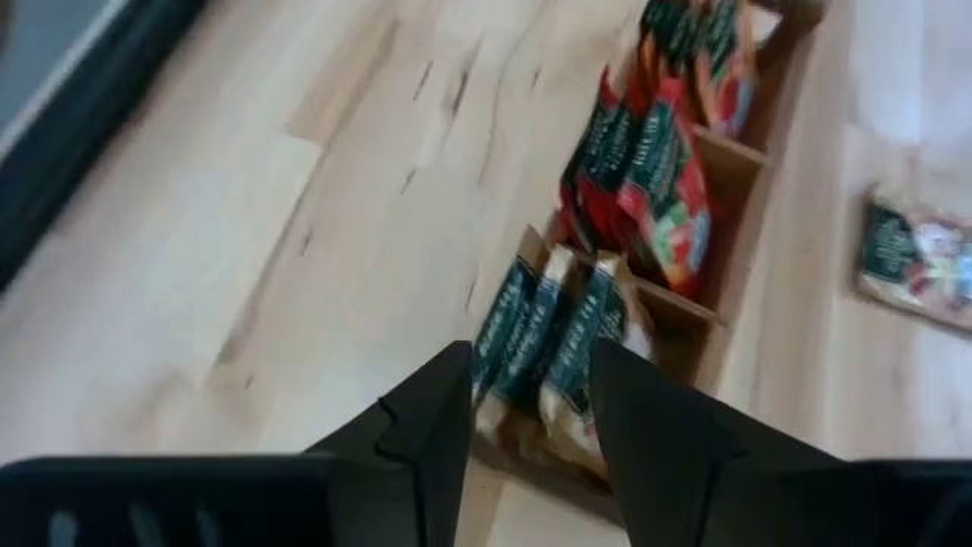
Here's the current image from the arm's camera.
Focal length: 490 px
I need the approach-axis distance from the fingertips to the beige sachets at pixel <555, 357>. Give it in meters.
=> 0.038
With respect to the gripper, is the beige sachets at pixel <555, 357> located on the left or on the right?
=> right
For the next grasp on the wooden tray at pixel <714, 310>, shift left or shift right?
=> right
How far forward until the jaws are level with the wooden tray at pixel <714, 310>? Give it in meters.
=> 0.073
